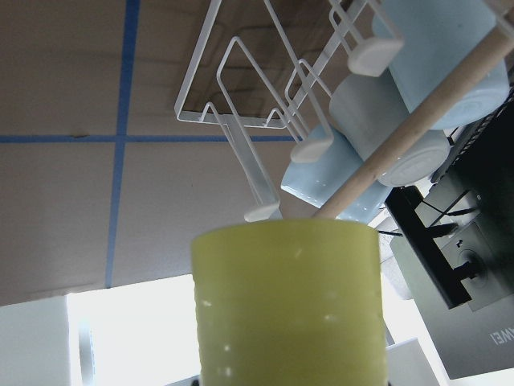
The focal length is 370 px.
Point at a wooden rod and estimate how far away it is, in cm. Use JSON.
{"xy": [496, 44], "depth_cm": 16.8}
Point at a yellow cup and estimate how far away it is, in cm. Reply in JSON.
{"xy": [287, 289], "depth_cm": 11.6}
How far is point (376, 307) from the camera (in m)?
0.13
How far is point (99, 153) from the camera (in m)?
0.39
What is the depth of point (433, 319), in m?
0.79
